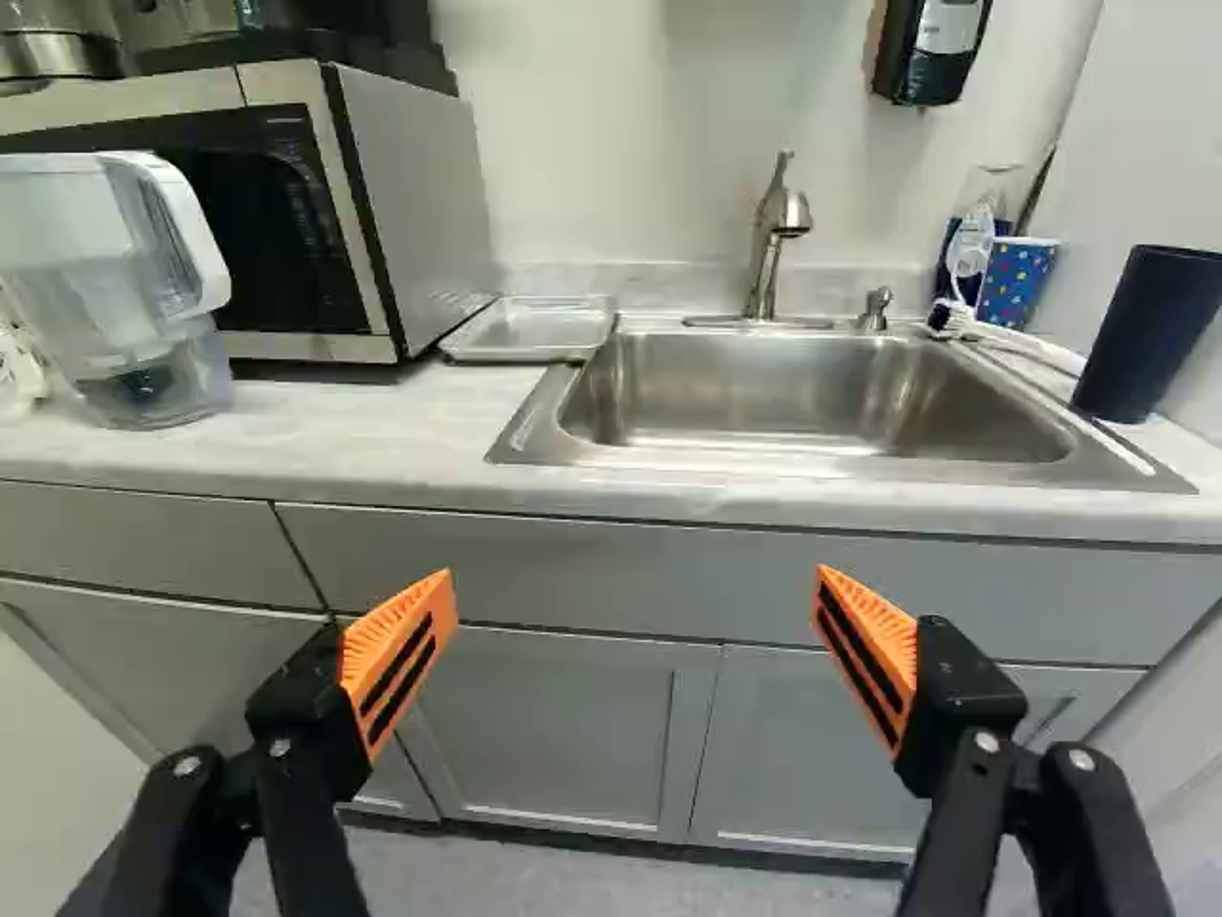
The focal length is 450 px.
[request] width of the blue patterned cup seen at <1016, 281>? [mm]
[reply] The blue patterned cup seen at <1016, 281>: about 88 millimetres.
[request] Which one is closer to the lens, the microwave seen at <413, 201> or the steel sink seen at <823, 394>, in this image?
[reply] That's the microwave.
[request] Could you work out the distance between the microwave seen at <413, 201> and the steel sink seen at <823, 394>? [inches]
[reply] 26.4 inches or so.
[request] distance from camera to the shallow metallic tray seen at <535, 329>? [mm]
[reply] Approximately 751 millimetres.
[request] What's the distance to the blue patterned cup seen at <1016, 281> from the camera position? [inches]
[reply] About 25.9 inches.
